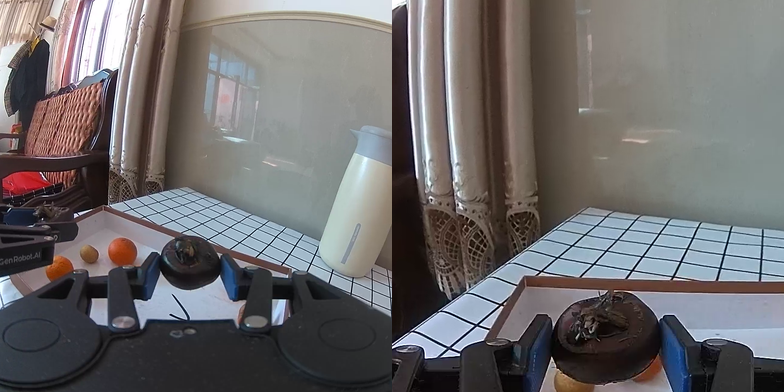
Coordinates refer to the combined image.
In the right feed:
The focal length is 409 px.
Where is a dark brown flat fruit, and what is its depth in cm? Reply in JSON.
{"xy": [606, 343], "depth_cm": 12.9}
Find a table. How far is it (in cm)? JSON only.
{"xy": [661, 243], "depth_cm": 53.3}
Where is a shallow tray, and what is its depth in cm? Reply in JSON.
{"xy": [770, 306], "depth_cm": 32.4}
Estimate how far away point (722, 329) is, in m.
0.33
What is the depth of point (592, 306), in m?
0.14
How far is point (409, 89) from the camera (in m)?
0.61
